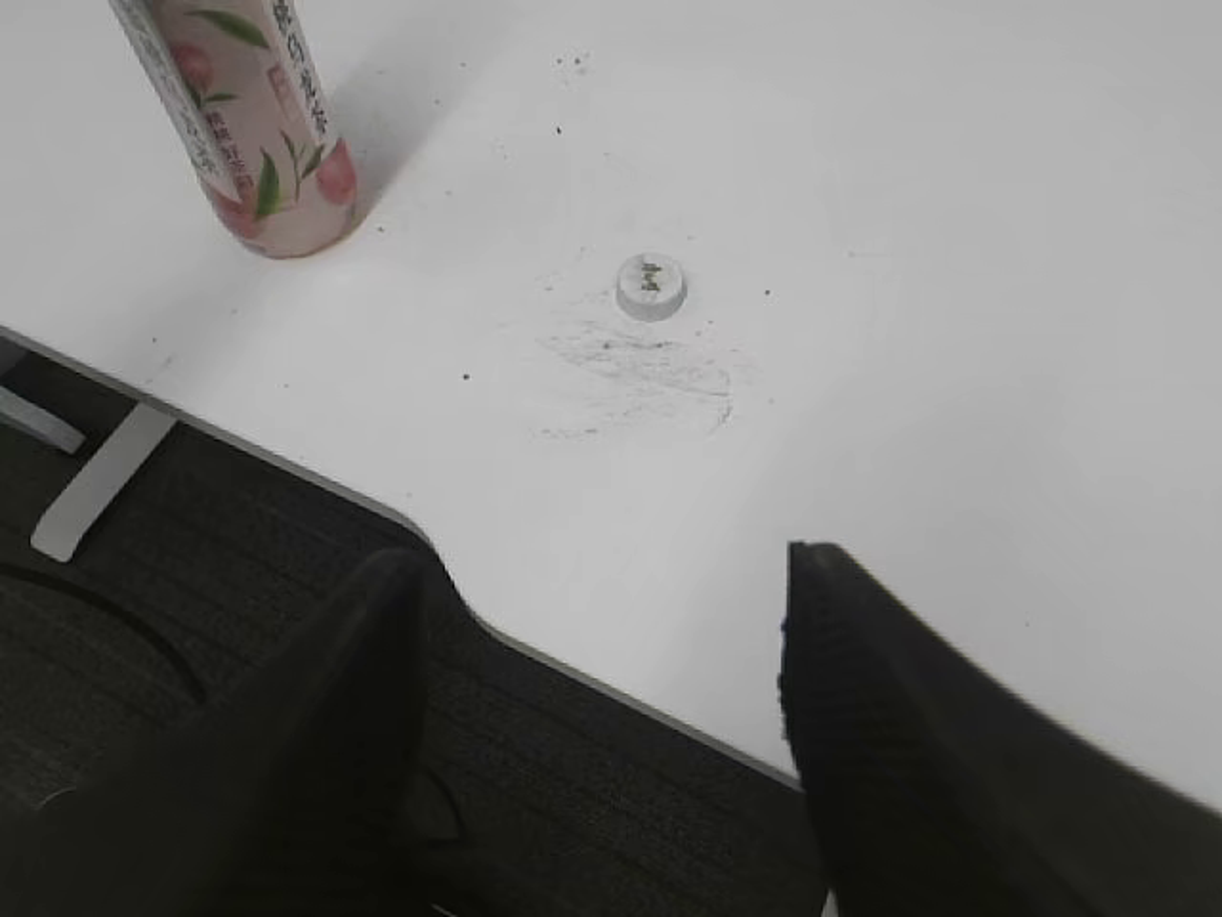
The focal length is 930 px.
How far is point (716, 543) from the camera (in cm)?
36.3
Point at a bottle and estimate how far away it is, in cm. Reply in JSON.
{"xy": [226, 62], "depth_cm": 34.1}
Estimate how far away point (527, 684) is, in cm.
113.8
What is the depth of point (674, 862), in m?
1.040
